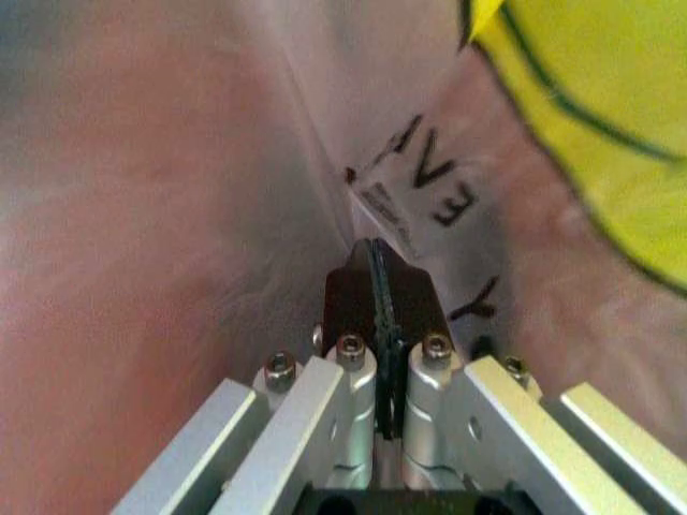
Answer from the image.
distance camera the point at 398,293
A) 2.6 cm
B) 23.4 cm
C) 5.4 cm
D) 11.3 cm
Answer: D
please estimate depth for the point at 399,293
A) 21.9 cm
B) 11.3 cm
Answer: B
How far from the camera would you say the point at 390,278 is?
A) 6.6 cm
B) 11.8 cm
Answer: B
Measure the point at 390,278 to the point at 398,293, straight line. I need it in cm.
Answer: 0.7 cm
